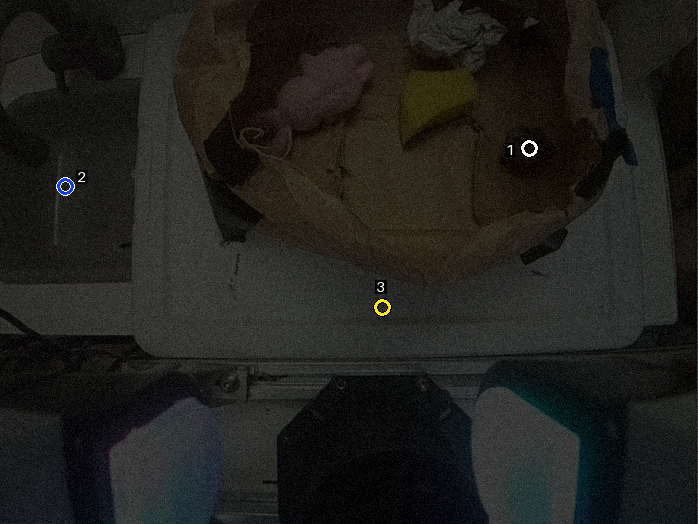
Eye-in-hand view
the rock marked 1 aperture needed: 3.9 centimetres
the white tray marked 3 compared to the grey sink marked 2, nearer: the white tray
